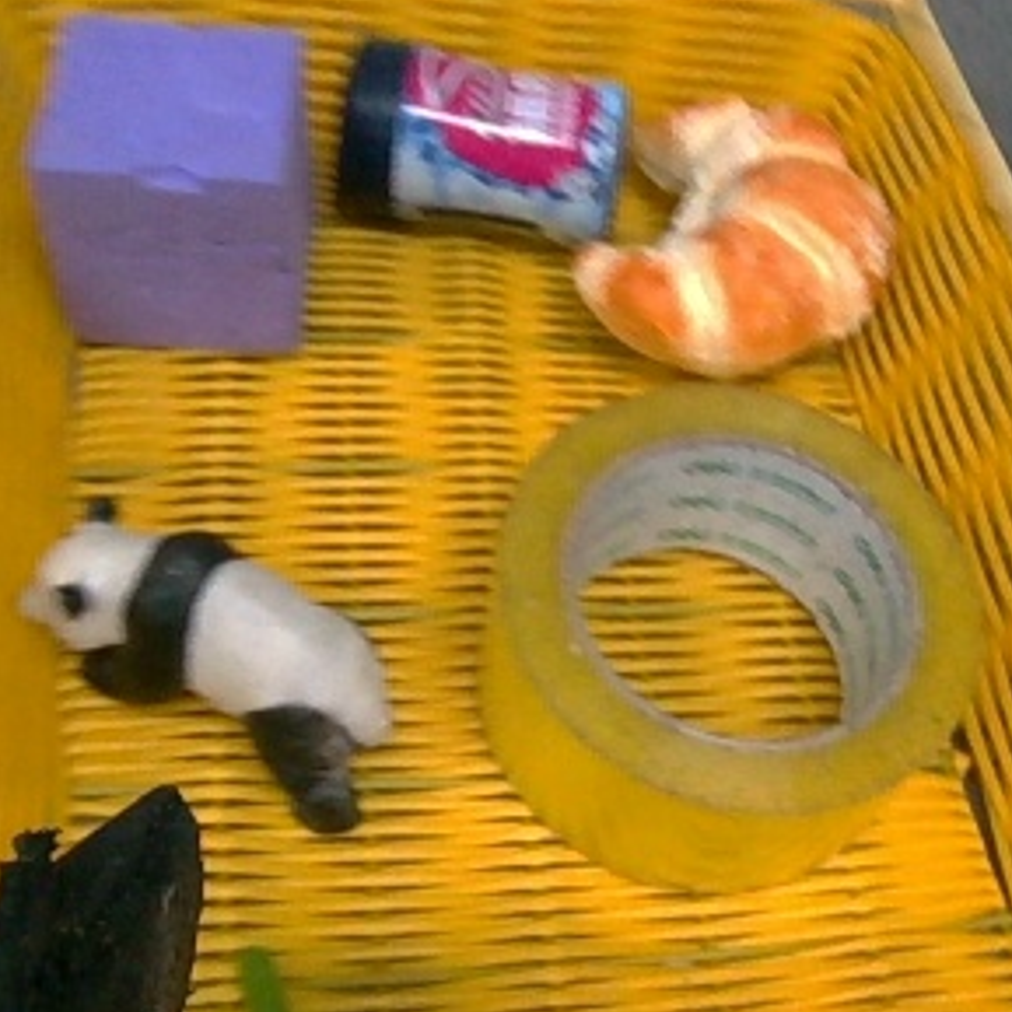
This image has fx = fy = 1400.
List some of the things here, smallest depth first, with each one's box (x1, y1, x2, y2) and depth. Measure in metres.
- panda toy: [21, 501, 392, 833]; 0.285 m
- purple cube: [28, 14, 312, 354]; 0.321 m
- yellow tape roll: [483, 385, 984, 893]; 0.338 m
- orange shrimp toy: [574, 98, 893, 378]; 0.374 m
- small soda can: [336, 39, 630, 242]; 0.380 m

